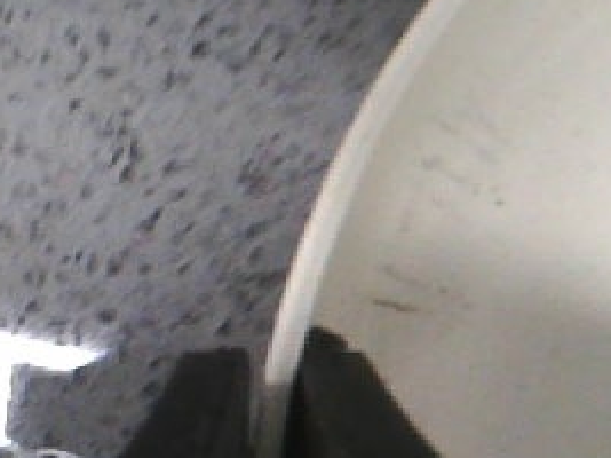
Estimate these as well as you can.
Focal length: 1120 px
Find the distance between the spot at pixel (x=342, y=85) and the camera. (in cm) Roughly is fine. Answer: Around 17 cm.
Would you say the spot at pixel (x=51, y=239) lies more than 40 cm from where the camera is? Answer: Nope.
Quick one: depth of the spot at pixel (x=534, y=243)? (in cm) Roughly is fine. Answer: Around 15 cm.
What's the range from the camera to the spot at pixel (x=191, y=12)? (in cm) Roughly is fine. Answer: Around 17 cm.
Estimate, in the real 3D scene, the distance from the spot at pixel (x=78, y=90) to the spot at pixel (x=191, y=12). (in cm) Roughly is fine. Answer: Around 2 cm.
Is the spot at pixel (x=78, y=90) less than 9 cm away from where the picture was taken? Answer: Nope.
